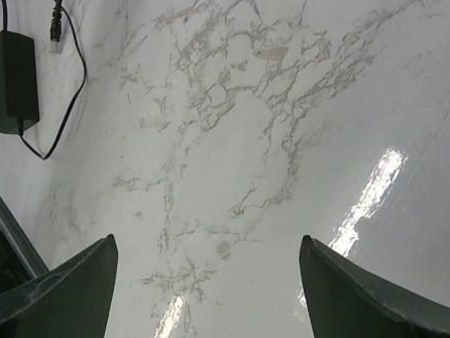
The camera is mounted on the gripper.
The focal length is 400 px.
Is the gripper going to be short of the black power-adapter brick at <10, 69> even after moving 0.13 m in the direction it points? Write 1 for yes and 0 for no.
1
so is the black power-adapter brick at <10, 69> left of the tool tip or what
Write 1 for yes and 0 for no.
1
